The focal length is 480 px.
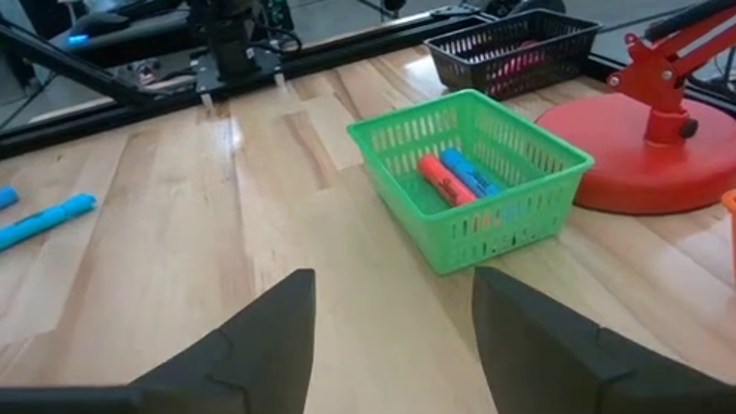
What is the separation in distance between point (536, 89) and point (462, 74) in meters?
0.09

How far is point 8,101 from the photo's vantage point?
15.797ft

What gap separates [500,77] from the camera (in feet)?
1.63

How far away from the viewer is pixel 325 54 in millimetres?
733

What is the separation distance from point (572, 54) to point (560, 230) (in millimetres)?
276

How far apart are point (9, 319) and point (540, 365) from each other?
16.07 inches

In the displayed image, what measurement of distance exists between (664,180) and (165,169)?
1.531ft

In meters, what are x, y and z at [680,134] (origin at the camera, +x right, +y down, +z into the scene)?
(0.213, -0.050, 0.333)

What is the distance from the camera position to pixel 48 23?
14.494 feet

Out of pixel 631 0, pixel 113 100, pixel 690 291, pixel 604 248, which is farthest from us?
pixel 631 0

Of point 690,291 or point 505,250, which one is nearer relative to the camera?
point 690,291

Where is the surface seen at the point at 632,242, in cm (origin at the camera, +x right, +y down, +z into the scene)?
(16.6, 2.2, 30.5)

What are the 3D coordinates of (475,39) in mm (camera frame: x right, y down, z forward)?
(127, -199, 573)

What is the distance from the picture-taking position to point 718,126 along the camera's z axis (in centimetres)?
34.9

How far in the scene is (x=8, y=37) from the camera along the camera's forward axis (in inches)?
23.29

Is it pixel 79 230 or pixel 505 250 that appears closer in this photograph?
pixel 505 250

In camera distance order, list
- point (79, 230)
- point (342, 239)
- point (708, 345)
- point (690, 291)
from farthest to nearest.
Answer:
point (79, 230) > point (342, 239) > point (690, 291) > point (708, 345)

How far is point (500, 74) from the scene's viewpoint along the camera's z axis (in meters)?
0.49

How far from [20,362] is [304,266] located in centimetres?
20.0

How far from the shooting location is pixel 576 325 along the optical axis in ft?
0.25

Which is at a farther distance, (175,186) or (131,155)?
(131,155)

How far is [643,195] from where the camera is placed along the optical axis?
31.7 cm

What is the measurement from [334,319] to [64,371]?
175mm
